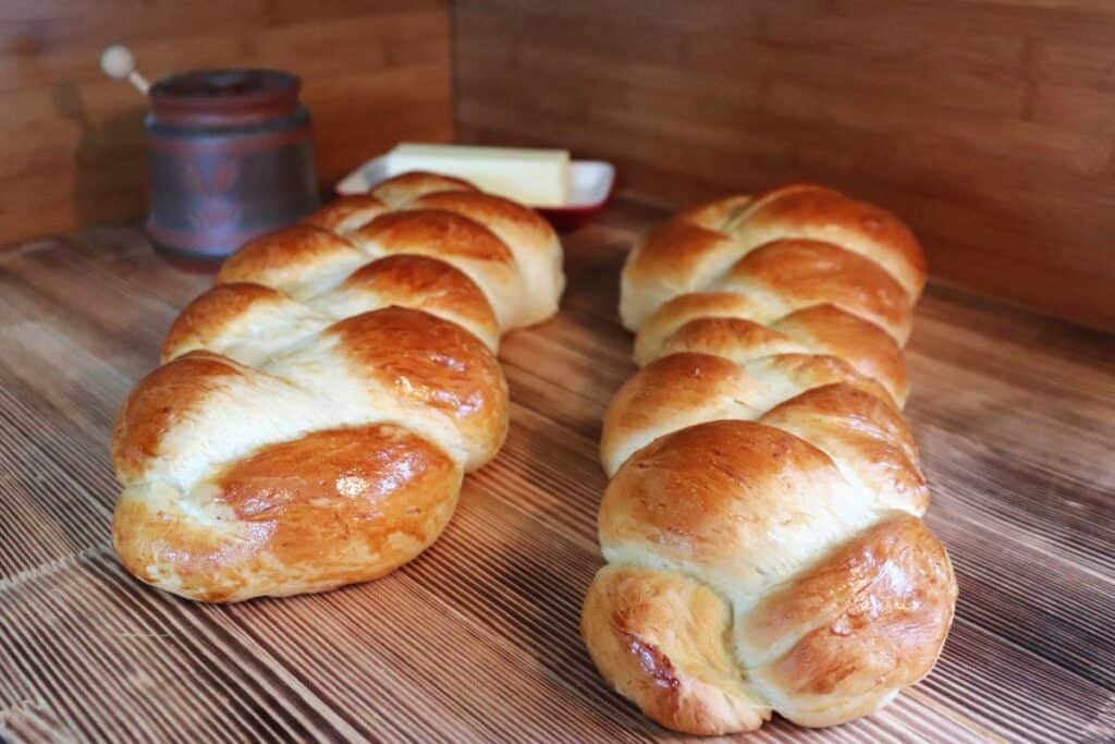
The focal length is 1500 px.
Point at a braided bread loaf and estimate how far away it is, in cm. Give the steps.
Location: (769, 471)
Edge pixels: (755, 726), (777, 190)
Apparent size = √((777 − 755)² + (726 − 190)²) = 536 px
Real size ≈ 20.4 cm
Distance from the camera = focal length × real size / apparent size = 1500 × 20.4 / 536 = 57.1 cm
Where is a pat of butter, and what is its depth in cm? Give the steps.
Location: (495, 170)
Edge pixels: (392, 151), (566, 181)
Apparent size = √((566 − 392)² + (181 − 151)²) = 177 px
Real size ≈ 10.1 cm
Distance from the camera = focal length × real size / apparent size = 1500 × 10.1 / 177 = 85.6 cm
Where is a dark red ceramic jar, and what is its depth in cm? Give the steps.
Location: (225, 160)
Edge pixels: (187, 261), (261, 72)
Apparent size = √((261 − 187)² + (261 − 72)²) = 203 px
Real size ≈ 11.0 cm
Distance from the camera = focal length × real size / apparent size = 1500 × 11.0 / 203 = 81.3 cm
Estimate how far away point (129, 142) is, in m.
0.88
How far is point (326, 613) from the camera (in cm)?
59.3
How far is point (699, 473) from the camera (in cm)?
56.6
